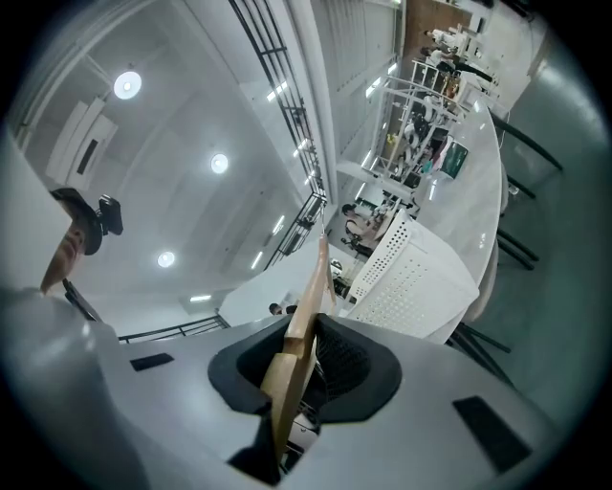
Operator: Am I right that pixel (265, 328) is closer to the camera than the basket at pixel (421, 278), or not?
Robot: yes
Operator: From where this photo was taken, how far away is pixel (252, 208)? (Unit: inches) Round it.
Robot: Its depth is about 214 in.
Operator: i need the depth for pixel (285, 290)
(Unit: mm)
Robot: Looks like 3638 mm.
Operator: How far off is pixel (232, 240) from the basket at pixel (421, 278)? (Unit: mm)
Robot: Best guess: 5931 mm.
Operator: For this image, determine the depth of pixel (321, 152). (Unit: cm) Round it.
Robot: It's 310 cm away.
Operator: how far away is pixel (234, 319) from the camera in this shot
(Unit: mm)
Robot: I'd estimate 3685 mm.
